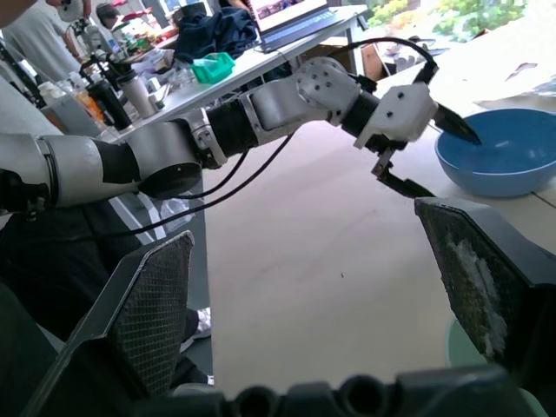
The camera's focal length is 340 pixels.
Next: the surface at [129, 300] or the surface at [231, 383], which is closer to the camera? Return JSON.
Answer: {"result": "surface at [129, 300]"}
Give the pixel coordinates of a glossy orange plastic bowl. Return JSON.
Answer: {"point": null}
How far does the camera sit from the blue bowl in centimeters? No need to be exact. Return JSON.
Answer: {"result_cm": 41}
